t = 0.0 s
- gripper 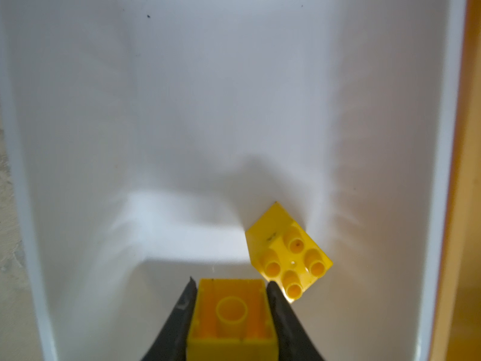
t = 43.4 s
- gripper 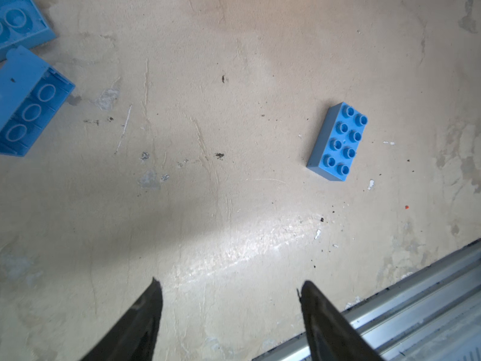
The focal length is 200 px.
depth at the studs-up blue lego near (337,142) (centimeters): 18.8
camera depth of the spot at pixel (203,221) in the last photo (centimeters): 17.8
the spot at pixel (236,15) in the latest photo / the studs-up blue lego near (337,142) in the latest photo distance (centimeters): 14.2
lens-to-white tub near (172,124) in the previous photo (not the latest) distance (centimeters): 12.9
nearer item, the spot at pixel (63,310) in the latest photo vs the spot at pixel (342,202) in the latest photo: spot at pixel (63,310) in the latest photo
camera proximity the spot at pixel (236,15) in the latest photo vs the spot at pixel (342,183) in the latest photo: spot at pixel (236,15) in the latest photo
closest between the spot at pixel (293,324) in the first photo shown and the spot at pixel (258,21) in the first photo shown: spot at pixel (293,324) in the first photo shown
